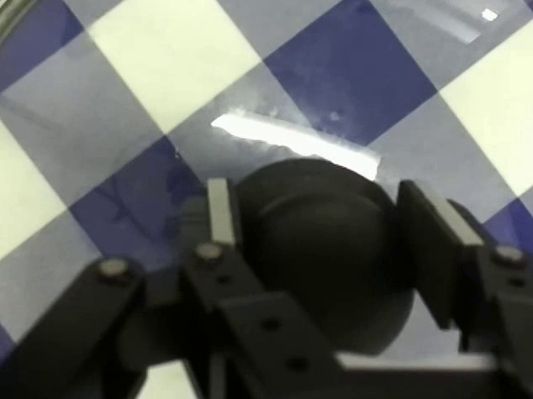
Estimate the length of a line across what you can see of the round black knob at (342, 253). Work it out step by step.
Physical size: about 5.3 cm
Edge pixels: (252, 173), (408, 312)
Size in the image = sqrt((408 - 252)^2 + (312 - 173)^2) = 209 px
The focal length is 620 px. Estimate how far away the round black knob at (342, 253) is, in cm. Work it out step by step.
Distance from the camera = focal length * physical size / size in the image = 620 * 5.3 / 209 = 15.7 cm
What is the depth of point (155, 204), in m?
0.21
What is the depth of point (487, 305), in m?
0.12
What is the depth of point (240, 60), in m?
0.21
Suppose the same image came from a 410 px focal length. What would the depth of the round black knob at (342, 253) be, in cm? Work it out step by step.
Distance from the camera = focal length * physical size / size in the image = 410 * 5.3 / 209 = 10.4 cm
